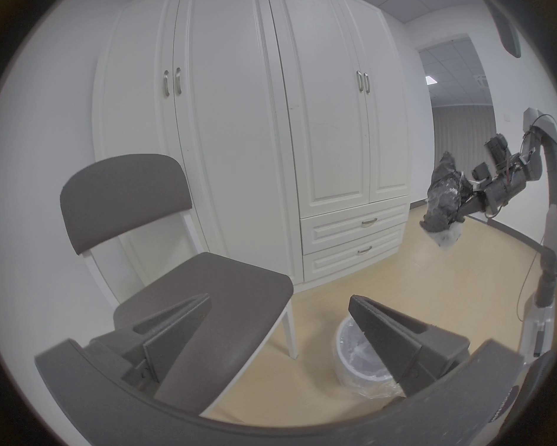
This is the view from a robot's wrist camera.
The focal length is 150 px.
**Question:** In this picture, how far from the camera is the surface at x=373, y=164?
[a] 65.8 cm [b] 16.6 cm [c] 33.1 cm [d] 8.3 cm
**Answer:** a

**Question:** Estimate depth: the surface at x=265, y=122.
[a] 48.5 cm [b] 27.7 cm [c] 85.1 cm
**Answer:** a

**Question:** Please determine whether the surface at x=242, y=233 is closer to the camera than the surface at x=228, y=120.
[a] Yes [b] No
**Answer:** b

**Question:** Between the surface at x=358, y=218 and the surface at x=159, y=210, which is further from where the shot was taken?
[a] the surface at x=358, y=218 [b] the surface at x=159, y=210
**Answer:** a

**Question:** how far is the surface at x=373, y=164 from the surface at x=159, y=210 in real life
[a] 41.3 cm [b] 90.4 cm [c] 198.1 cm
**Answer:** b

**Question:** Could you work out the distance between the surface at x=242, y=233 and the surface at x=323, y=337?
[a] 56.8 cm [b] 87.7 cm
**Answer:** a

